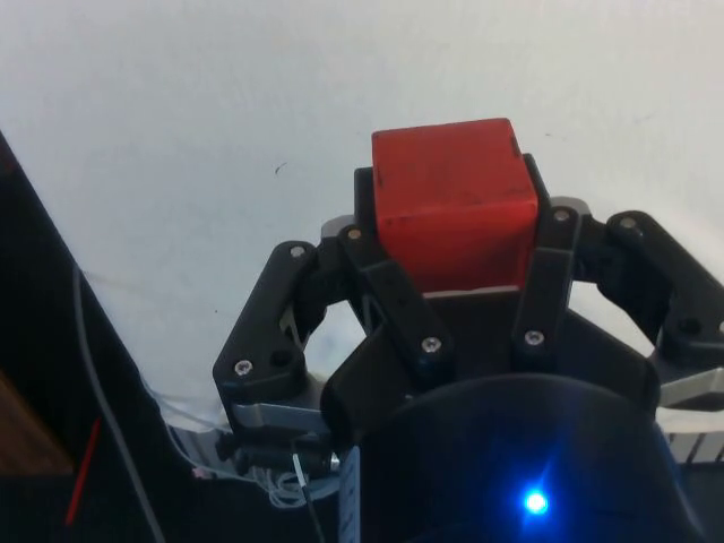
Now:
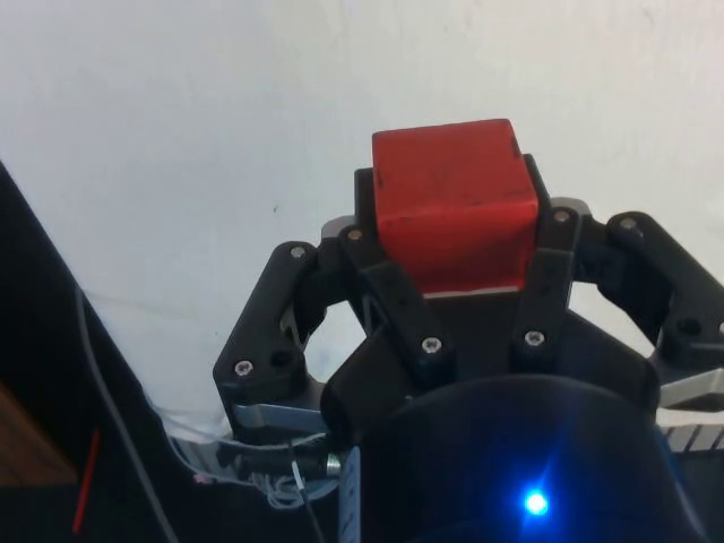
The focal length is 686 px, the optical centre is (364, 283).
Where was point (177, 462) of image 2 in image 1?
[175, 454]
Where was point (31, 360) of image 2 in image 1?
[28, 343]
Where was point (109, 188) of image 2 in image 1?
[101, 144]
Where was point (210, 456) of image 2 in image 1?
[210, 447]
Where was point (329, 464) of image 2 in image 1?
[333, 460]
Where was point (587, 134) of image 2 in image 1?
[615, 92]
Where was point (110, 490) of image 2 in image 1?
[107, 483]
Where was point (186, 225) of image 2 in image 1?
[182, 189]
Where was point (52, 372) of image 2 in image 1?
[51, 358]
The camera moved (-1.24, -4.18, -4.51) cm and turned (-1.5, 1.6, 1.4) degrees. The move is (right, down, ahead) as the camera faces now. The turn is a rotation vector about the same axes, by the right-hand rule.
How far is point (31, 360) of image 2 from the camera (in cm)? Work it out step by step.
Same point in image 1: (28, 343)
Lens distortion: small
With the camera's turn undone = (28, 343) rotated by (1.5, -1.6, -1.4) degrees = (6, 334)
Shift in y = 334 - 360 = -26 px
Pixels from centre = 334 - 283 = 51 px
Depth = (focal length * move down - pixels from centre * move ahead) / shift = (686 * (-4.18) - 51 * (-4.51)) / (-26) = (-2867.48 - (-230.01)) / (-26) = -2637.47 / (-26) = 101.4 cm
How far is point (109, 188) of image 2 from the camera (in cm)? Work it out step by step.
Same point in image 1: (101, 144)
Lens distortion: small
With the camera's turn undone = (101, 144) rotated by (1.5, -1.6, -1.4) degrees = (74, 130)
Shift in y = 130 - 188 = -58 px
Pixels from centre = 130 - 283 = -153 px
Depth = (focal length * move down - pixels from centre * move ahead) / shift = (686 * (-4.18) - (-153) * (-4.51)) / (-58) = (-2867.48 - 690.03) / (-58) = -3557.51 / (-58) = 61.3 cm
